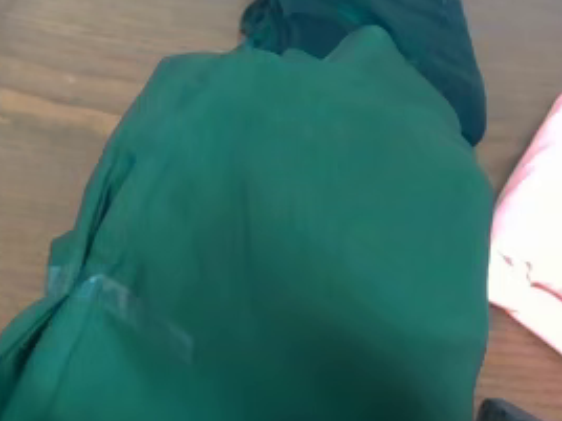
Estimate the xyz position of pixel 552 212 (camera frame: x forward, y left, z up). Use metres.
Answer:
(0.290, -0.101, -0.001)

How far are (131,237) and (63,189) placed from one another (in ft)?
0.25

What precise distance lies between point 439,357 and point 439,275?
0.03m

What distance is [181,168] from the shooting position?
238 millimetres

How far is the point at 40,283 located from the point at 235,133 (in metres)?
0.09

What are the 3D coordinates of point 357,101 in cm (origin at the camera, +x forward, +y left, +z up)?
(26.3, -2.6, 4.0)

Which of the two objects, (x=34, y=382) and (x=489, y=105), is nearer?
(x=34, y=382)

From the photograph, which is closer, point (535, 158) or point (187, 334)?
point (187, 334)

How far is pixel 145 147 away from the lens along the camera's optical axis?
0.806 ft

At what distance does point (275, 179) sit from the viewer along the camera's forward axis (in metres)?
0.24

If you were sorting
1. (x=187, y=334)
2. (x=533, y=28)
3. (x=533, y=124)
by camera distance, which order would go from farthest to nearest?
(x=533, y=28)
(x=533, y=124)
(x=187, y=334)

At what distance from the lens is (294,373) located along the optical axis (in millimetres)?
209

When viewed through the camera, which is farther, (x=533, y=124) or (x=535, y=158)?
(x=533, y=124)

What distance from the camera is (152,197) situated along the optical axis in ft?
0.76

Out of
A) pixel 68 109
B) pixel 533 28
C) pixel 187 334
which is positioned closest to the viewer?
pixel 187 334

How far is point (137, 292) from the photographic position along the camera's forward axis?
21.1 cm

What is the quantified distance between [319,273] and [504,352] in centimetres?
9.8

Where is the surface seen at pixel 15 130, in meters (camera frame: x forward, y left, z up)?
(0.297, 0.122, 0.037)

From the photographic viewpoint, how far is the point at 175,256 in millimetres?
222

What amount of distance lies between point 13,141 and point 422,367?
0.20m

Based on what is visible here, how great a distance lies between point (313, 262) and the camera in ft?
0.75

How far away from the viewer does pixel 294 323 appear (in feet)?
0.71
